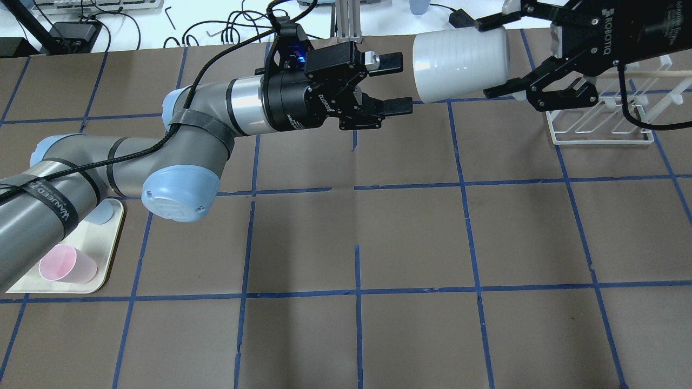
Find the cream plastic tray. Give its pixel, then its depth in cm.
(83, 265), 78.2 cm
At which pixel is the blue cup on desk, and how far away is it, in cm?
(418, 7), 118.9 cm
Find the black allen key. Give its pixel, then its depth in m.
(166, 10), 1.290 m
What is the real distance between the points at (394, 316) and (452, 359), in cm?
13.3
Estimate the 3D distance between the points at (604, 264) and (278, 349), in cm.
68.8
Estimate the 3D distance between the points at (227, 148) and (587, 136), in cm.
84.5
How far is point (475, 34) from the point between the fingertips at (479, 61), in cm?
3.0
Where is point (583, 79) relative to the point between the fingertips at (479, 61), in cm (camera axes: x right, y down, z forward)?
10.3, 1.8, -0.2
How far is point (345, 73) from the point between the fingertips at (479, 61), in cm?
14.4
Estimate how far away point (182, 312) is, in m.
0.788
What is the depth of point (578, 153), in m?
0.889
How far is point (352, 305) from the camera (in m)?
0.773
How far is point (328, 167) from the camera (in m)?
0.909
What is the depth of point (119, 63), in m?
1.092
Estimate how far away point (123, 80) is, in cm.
105.9
